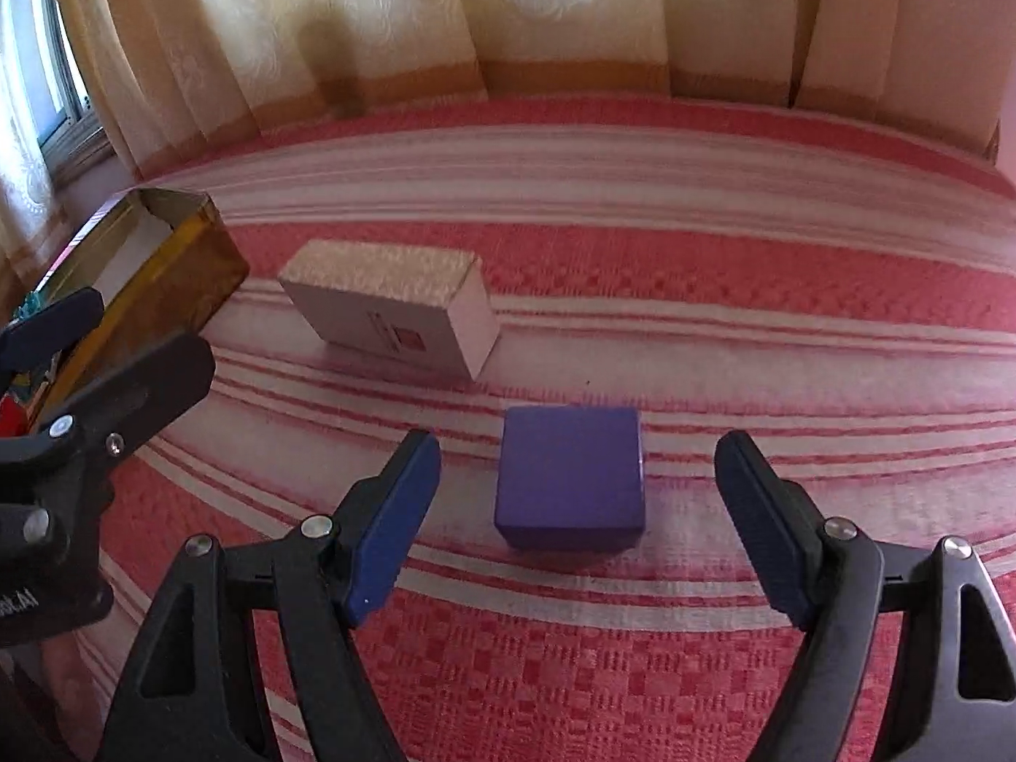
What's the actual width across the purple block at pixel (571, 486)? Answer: 3.9 centimetres
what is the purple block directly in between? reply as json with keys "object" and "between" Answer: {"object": "purple block", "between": "the two gripper fingers"}
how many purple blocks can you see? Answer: just one
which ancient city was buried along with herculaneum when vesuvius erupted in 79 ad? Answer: pompeii was buried in that eruption.
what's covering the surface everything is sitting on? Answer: a red and white striped cloth
